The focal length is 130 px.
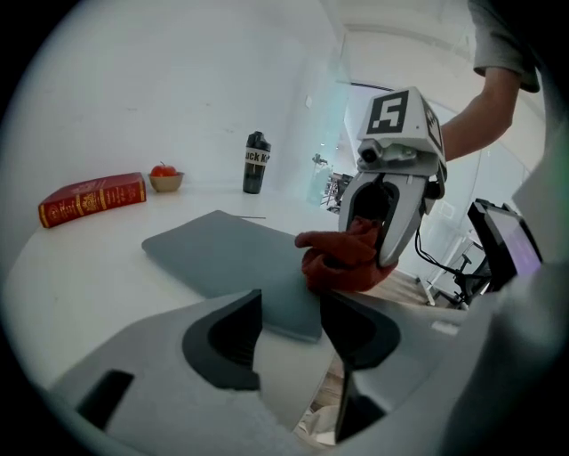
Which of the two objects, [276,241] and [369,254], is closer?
[369,254]

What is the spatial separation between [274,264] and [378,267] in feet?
0.369

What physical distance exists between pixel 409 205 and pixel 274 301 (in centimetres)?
15.6

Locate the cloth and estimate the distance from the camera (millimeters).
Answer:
[343, 260], 104 millimeters

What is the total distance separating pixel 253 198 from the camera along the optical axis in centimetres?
43.7

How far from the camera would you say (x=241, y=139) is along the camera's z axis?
0.572 m

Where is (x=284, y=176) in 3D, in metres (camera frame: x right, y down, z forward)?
(-0.020, -0.380, 0.989)

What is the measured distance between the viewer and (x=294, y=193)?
1.211m

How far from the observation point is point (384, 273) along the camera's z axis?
0.112 metres

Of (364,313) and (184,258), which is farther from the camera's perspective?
(184,258)

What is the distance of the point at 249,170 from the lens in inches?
17.52

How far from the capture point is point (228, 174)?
1.983ft

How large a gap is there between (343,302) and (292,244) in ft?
0.422

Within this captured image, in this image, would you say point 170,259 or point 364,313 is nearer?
point 364,313

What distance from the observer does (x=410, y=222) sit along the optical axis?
96 mm

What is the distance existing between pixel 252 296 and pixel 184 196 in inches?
14.53

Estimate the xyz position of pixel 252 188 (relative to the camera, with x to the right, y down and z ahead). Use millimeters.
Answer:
(-125, -141, 477)

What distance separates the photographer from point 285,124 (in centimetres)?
76.5
